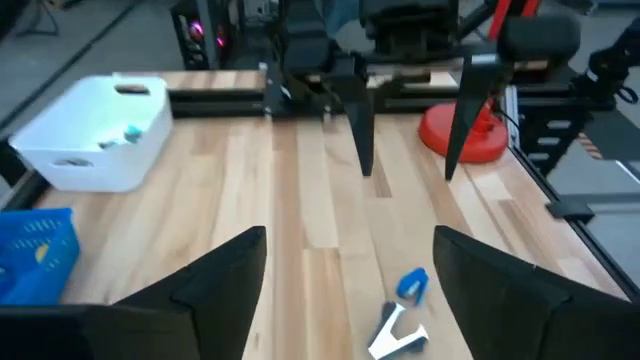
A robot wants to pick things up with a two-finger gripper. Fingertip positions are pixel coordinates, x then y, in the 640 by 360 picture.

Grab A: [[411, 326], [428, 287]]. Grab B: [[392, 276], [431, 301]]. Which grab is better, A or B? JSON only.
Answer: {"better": "B", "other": "finger_hits_object"}

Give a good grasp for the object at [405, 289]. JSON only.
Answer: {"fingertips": [[391, 276], [432, 296]]}

